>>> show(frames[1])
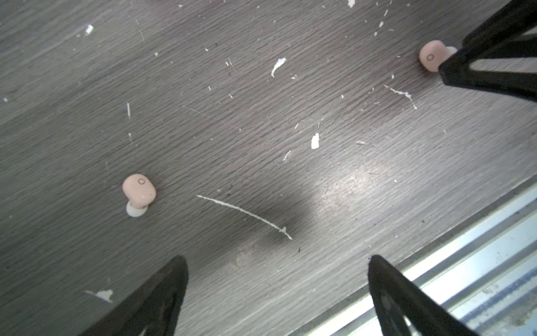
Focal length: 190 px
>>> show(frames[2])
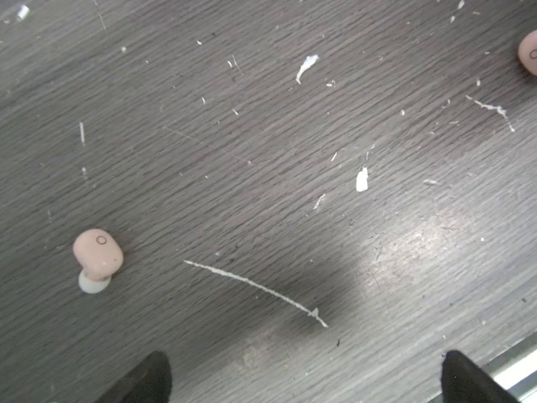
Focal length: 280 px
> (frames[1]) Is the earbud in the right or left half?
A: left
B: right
A
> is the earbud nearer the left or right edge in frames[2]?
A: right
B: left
B
